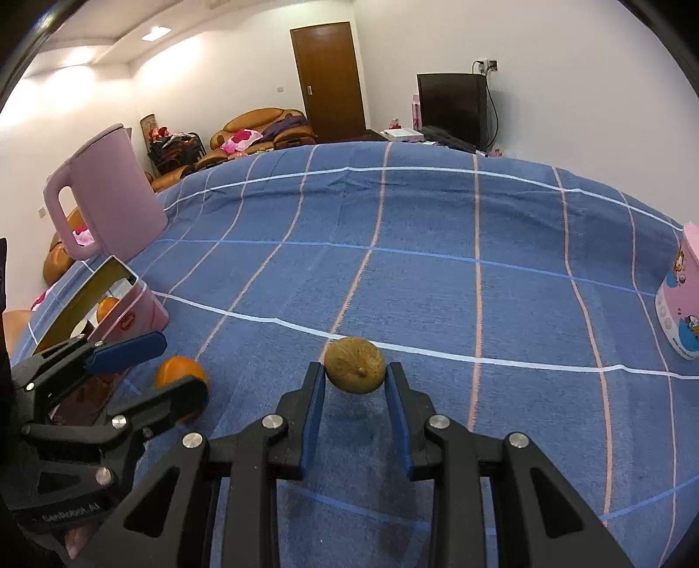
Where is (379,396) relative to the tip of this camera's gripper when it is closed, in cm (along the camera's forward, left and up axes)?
(0.5, -1.3, -1.4)

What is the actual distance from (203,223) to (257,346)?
0.799 feet

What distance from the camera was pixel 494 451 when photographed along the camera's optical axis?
6.4 centimetres

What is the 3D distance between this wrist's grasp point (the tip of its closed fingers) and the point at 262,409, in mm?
57

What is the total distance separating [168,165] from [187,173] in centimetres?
64.3

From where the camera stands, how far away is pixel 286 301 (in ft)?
0.634

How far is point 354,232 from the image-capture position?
23.9 cm

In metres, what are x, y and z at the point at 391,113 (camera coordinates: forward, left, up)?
(2.614, -0.459, 2.224)

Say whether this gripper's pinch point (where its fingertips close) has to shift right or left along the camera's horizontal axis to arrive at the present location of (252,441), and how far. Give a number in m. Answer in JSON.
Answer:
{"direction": "left", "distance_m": 0.030}

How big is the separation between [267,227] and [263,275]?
0.080m

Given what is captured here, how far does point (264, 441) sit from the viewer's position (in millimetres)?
67

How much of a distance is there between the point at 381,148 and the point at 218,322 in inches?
8.99

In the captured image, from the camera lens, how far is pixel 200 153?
3.036 m

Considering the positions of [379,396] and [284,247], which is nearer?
[379,396]

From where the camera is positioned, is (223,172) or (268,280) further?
(223,172)

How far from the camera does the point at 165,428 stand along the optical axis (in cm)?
8.4

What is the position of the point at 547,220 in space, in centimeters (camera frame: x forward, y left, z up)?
(18.5, -17.3, 7.1)

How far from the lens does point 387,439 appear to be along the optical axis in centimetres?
11.7

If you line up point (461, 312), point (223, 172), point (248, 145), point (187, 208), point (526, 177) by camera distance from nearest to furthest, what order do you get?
point (461, 312), point (526, 177), point (223, 172), point (187, 208), point (248, 145)

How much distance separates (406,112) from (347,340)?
9.589 ft

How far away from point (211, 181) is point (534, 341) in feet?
1.391

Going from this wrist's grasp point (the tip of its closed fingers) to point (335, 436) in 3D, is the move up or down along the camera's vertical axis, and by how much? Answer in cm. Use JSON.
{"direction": "down", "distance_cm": 3.1}

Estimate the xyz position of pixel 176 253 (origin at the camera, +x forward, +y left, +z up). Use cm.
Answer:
(28.3, 22.3, 6.0)

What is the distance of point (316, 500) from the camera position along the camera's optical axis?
9.9 centimetres

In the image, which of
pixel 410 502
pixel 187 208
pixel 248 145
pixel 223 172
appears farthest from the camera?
pixel 248 145

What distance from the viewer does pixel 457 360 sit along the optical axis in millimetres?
141
